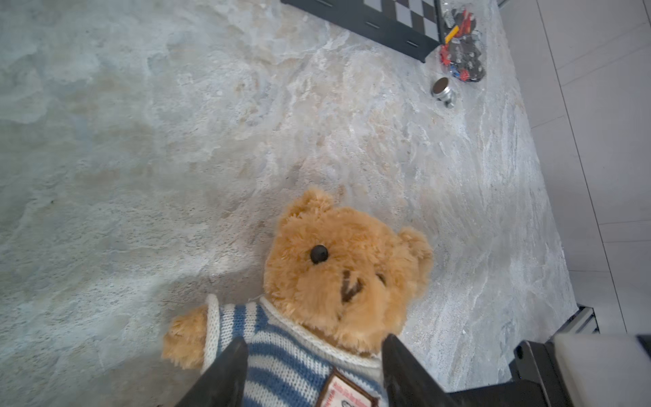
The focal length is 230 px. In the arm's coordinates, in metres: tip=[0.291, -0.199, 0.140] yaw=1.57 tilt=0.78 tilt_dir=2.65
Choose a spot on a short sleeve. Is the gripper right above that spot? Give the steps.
Short sleeve: pixel (231, 324)
Where the gripper would land: (265, 315)
Gap right in the image ≈ -0.022 m
Gap up in the image ≈ -0.006 m
Image right, in the arm's axes = (cos(yaw), sin(yaw)) = (cos(1.57), sin(1.57)) = (0.001, 1.000)
Image up, in the arm's axes = (-sin(yaw), cos(yaw)) = (-1.000, 0.001)
Move = gap right × image right + gap up × image up = -0.022 × (0.001, 1.000) + (-0.006) × (-1.000, 0.001) = (0.006, -0.022) m
Target = tip + move = (0.291, -0.199) + (0.006, -0.022) = (0.297, -0.221) m
Length of the move = √(0.006² + (-0.022)²) = 0.023 m
Lined up (within 0.02 m)? 0.023 ≥ 0.02, so no
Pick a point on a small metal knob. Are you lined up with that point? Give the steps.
Small metal knob: pixel (442, 89)
Where the gripper would land: (265, 315)
Gap right in the image ≈ 0.276 m
Gap up in the image ≈ 0.286 m
Image right, in the arm's axes = (cos(yaw), sin(yaw)) = (cos(1.57), sin(1.57)) = (0.001, 1.000)
Image up, in the arm's axes = (-sin(yaw), cos(yaw)) = (-1.000, 0.001)
Move = gap right × image right + gap up × image up = 0.276 × (0.001, 1.000) + 0.286 × (-1.000, 0.001) = (-0.286, 0.276) m
Target = tip + move = (0.291, -0.199) + (-0.286, 0.276) = (0.005, 0.077) m
Length of the move = √((-0.286)² + 0.276²) = 0.397 m
Lined up (within 0.02 m)? 0.397 ≥ 0.02, so no
